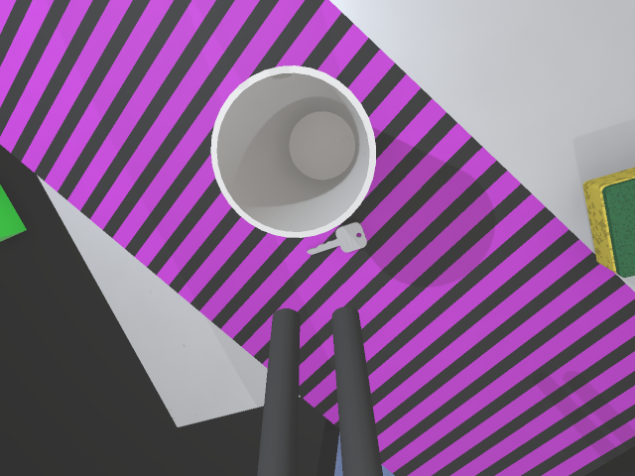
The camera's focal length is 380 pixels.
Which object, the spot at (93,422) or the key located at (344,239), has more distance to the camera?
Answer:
spot at (93,422)
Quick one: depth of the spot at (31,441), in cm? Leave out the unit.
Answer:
176.1
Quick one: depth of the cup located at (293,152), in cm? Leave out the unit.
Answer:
28.3
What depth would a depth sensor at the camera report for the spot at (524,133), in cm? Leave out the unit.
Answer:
26.1
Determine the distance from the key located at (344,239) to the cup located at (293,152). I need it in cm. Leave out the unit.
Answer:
7.7
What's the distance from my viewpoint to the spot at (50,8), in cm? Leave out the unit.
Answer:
28.4
